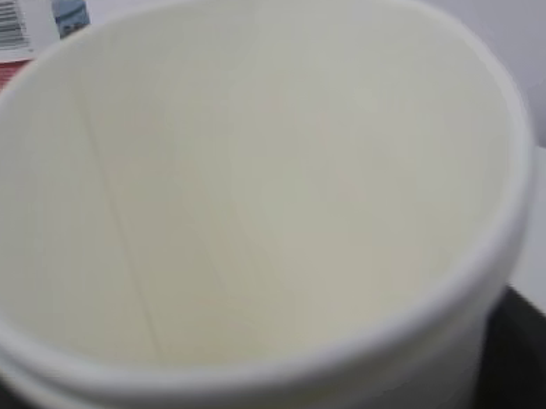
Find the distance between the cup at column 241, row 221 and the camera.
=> 5.3 inches
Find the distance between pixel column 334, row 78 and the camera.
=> 4.5 inches
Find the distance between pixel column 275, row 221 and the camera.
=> 5.3 inches
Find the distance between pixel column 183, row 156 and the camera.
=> 4.8 inches
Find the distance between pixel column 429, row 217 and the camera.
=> 4.4 inches
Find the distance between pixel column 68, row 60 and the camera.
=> 4.0 inches
